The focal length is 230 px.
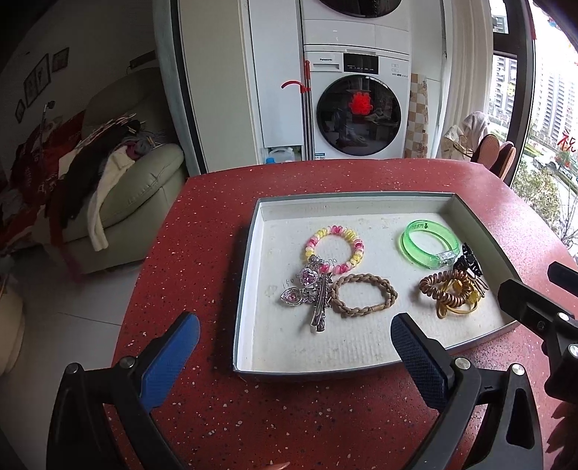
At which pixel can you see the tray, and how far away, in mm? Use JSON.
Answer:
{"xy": [254, 232], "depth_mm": 256}

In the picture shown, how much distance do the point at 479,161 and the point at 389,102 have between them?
1.987ft

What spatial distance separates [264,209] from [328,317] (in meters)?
0.164

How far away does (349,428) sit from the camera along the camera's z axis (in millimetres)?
118

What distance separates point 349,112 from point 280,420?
1320 millimetres

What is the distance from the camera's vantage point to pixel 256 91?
1058 mm

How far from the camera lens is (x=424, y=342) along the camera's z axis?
0.074m

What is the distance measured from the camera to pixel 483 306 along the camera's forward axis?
171 mm

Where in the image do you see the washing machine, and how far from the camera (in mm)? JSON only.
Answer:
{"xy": [360, 113], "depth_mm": 1107}

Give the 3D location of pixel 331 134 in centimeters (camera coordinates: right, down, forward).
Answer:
(23.9, -57.4, 120.0)

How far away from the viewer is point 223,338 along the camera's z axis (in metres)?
0.188

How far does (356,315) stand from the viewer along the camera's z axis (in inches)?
7.44

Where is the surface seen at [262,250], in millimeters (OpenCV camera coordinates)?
(-31, 18, 264)

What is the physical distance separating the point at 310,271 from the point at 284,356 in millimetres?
85

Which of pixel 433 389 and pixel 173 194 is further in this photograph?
pixel 173 194

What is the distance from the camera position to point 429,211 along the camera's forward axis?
295 millimetres

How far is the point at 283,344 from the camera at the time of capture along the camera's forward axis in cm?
17.6

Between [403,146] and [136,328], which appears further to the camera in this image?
[403,146]

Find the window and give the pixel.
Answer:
[574,146]

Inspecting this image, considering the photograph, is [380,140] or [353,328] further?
[380,140]
